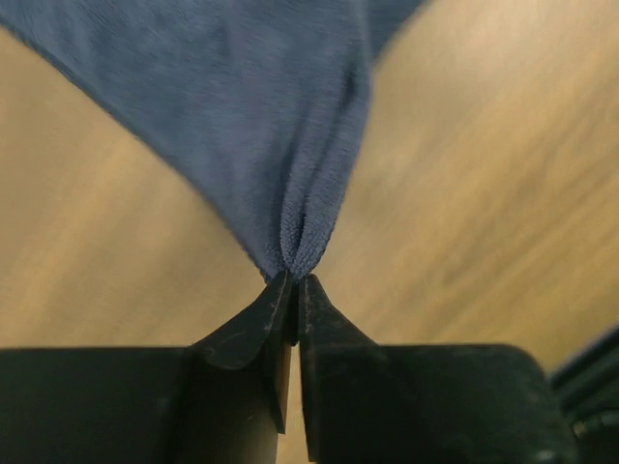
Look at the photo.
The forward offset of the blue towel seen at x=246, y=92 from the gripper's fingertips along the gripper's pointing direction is 7.0 centimetres.
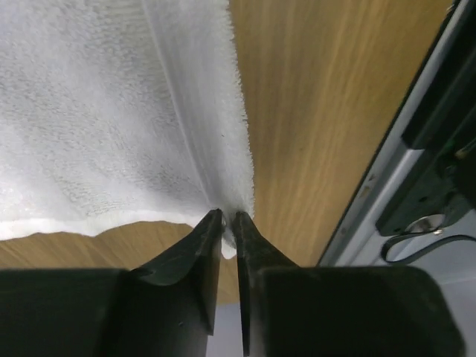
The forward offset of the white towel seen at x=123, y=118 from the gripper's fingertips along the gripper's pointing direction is 1.2 centimetres.
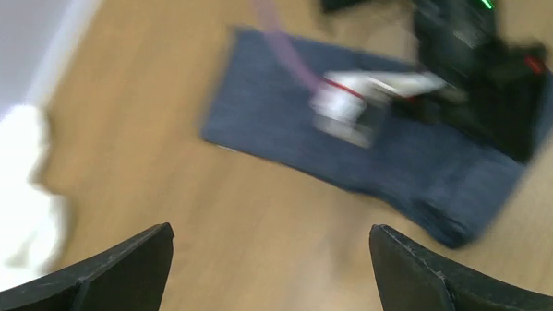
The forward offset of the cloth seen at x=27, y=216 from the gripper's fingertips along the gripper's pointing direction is 17.5 centimetres.
